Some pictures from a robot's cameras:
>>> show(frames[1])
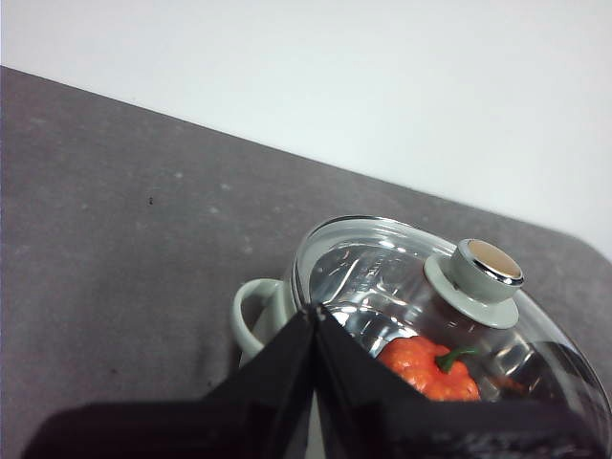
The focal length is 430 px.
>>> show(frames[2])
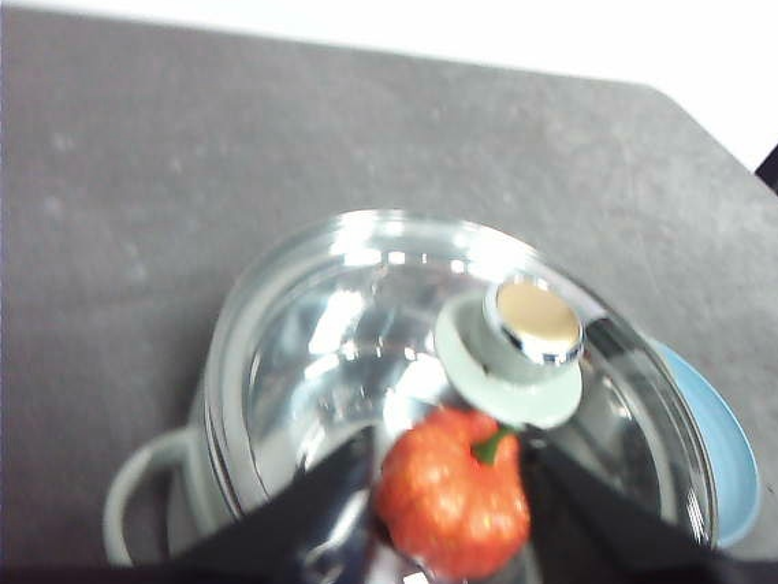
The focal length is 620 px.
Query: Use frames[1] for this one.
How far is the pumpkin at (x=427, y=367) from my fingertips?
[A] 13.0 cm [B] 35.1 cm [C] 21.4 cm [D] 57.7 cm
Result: [C] 21.4 cm
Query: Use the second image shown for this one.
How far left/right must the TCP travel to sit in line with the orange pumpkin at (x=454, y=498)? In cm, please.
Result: Right by 0.3 cm.
